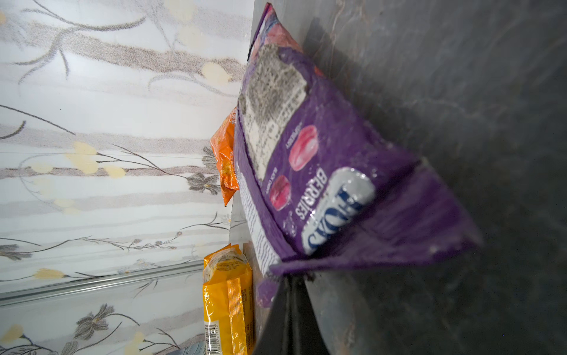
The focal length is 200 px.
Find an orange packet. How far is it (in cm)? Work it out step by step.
Location: (223, 137)
Opposite edges: (223, 121), (225, 205)
Apparent size = sqrt((225 - 223)^2 + (205 - 121)^2) = 84 px
Physical size ≈ 14.4 cm
Distance = focal length * physical size / apparent size = 200 * 14.4 / 84 = 34.3 cm
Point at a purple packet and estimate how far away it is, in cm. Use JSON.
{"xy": [323, 175], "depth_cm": 6.3}
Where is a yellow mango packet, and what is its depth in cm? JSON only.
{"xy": [227, 272], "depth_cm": 29.1}
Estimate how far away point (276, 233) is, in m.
0.09
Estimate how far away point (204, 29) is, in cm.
31.0
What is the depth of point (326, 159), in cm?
6.2
